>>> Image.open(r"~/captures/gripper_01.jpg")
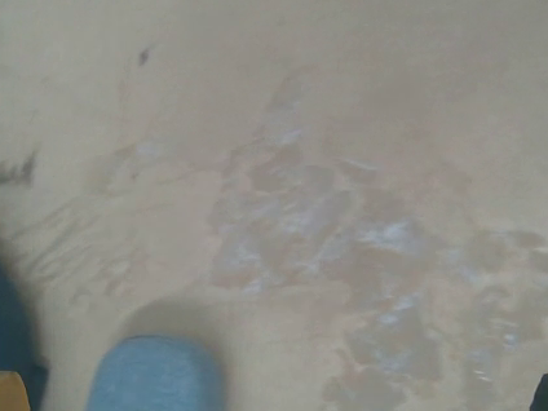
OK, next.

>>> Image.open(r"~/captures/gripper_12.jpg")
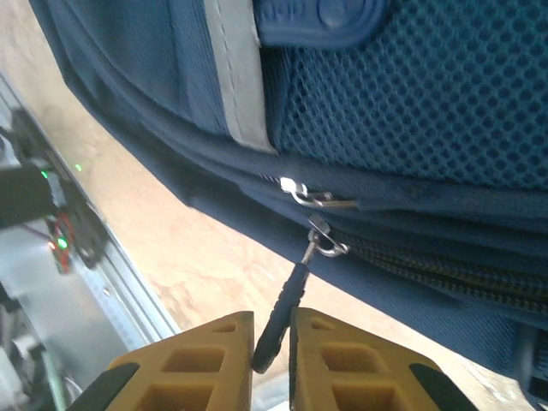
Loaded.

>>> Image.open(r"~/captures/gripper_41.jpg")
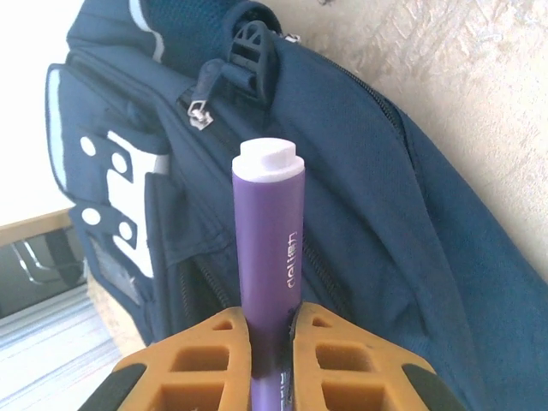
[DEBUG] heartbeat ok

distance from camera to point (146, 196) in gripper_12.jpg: 27.6 centimeters
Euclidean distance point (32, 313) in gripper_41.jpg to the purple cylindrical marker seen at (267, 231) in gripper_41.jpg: 88.7 centimeters
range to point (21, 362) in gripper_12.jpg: 79.4 centimeters
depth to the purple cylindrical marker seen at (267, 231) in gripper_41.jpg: 7.1 centimeters
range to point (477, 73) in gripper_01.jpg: 24.8 centimeters
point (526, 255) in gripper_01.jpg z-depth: 22.6 centimeters
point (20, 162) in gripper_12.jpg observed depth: 39.7 centimeters
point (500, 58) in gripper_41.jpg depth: 14.8 centimeters
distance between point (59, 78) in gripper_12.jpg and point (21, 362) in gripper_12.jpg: 79.7 centimeters
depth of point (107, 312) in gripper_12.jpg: 40.9 centimeters
